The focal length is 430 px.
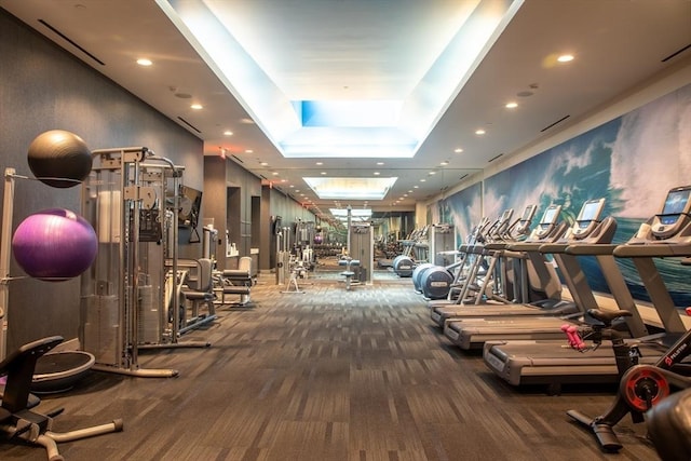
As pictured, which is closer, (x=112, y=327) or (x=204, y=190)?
(x=112, y=327)

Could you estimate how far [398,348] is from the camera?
4762 millimetres

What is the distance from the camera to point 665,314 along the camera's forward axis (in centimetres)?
394

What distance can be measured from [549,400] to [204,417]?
8.23ft

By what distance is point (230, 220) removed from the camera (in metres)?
11.8

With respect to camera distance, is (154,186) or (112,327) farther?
(154,186)

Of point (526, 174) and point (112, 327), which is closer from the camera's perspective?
point (112, 327)

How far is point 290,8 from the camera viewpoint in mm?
4922

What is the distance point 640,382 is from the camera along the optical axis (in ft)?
8.10

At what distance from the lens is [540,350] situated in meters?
3.63

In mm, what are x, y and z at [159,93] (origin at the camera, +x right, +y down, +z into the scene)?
(-2593, -1909, 6012)

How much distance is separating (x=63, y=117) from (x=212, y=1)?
2053 mm

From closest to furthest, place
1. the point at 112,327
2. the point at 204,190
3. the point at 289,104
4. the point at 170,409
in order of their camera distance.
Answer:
the point at 170,409, the point at 112,327, the point at 289,104, the point at 204,190

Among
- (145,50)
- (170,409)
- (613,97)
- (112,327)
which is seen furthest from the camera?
(613,97)

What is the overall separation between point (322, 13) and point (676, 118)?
4.19 m

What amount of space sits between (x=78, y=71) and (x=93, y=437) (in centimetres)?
403

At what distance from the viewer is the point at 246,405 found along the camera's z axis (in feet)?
10.3

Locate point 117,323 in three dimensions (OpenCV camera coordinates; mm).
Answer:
(-2034, 827, 3846)

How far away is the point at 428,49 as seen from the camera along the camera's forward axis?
6141 millimetres

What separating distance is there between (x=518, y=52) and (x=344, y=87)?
3.76 metres

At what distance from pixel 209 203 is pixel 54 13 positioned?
6636 millimetres

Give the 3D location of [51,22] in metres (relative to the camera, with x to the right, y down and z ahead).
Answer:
(-2.72, -1.92, 3.99)

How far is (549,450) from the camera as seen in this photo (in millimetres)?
2451
